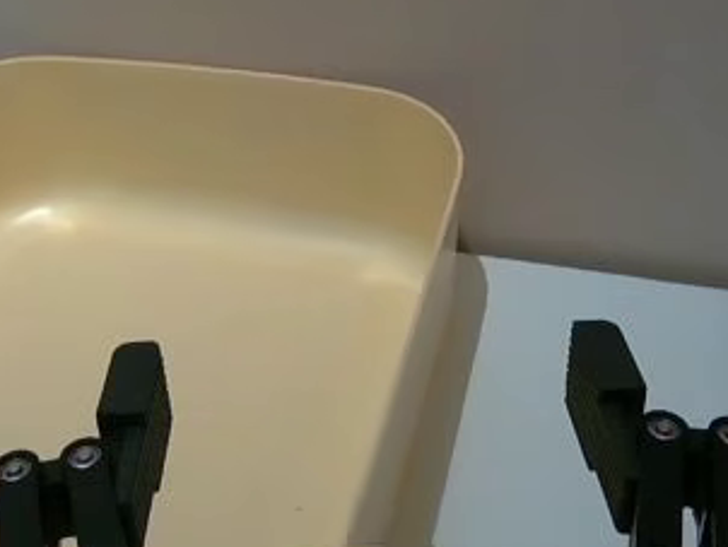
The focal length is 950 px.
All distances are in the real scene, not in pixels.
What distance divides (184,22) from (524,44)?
141 mm

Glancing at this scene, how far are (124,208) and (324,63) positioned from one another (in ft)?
0.413

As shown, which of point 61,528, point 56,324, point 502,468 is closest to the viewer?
point 61,528

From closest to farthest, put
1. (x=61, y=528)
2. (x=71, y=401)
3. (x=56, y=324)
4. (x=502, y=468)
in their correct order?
(x=61, y=528), (x=502, y=468), (x=71, y=401), (x=56, y=324)

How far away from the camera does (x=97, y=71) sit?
1.336ft

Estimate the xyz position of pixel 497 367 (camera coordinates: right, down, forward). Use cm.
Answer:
(5.2, 3.6, 38.1)

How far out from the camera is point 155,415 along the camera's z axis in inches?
6.62

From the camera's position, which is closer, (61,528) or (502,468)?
(61,528)

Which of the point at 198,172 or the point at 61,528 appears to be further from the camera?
the point at 198,172

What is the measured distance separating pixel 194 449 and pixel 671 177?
214mm

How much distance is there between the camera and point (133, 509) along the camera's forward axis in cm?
15.2

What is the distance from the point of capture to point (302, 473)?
350 mm

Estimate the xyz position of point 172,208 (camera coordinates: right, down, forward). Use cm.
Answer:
(-8.9, -3.1, 43.7)

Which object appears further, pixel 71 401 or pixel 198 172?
pixel 198 172

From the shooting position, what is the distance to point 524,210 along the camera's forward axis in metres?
0.414

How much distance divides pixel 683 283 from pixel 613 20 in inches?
5.27

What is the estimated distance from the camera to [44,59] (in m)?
0.409

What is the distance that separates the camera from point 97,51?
16.24 inches

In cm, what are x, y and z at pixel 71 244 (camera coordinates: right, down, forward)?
(-13.6, -1.4, 43.8)

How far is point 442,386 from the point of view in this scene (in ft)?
1.233

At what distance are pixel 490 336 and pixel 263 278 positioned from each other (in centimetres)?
10.0

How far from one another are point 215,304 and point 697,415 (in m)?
0.196

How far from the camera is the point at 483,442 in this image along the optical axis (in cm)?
35.7
